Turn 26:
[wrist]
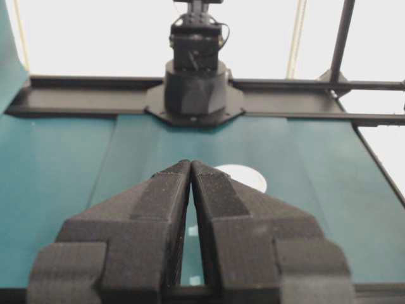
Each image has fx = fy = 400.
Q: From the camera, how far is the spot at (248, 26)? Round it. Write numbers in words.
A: Ninety-nine centimetres
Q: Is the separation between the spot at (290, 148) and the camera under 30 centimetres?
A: No
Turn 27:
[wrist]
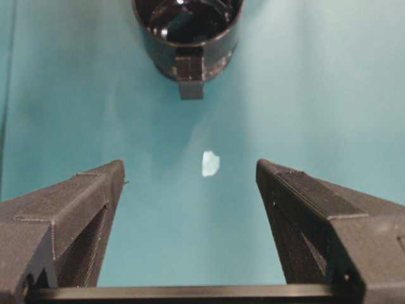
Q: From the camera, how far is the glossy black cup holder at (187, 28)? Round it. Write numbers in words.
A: Thirty centimetres
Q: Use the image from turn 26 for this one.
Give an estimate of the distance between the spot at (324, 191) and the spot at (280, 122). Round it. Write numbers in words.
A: Twenty-two centimetres
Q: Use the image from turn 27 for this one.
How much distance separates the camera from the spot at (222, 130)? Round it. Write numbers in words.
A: Thirty centimetres
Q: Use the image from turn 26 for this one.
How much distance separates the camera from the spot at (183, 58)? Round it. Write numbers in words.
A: Seventy-three centimetres
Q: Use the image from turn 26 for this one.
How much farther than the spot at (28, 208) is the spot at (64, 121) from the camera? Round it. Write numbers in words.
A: Twenty-three centimetres
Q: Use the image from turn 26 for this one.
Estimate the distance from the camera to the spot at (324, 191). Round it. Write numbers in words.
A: Fifty-nine centimetres
